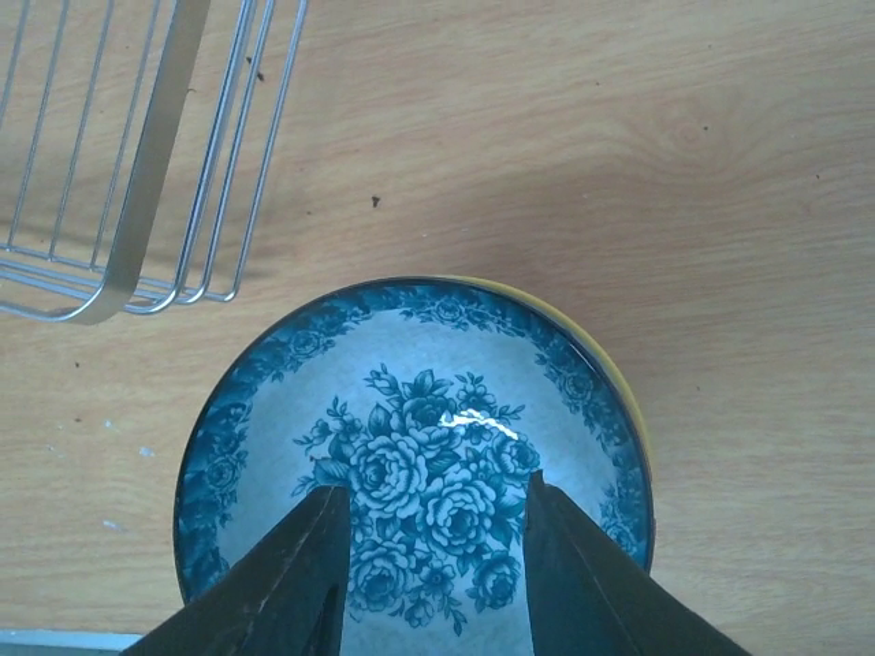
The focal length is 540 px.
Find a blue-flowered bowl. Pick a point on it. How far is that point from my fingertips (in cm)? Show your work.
Where the fingertips would meet: pixel (437, 514), depth ≈ 9.5 cm
Blue-flowered bowl: pixel (420, 392), depth ≈ 17.3 cm
Forward = object depth − fingertip depth = 17.3 − 9.5 = 7.8 cm
Right of the fingertips ≈ -0.5 cm
Down from the fingertips ≈ -1.2 cm
Straight-line distance = √(forward² + right² + down²) = √(7.8² + (-0.5)² + (-1.2)²) = 7.9 cm
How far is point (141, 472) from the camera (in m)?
0.292
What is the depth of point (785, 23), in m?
0.231
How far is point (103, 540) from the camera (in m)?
0.295
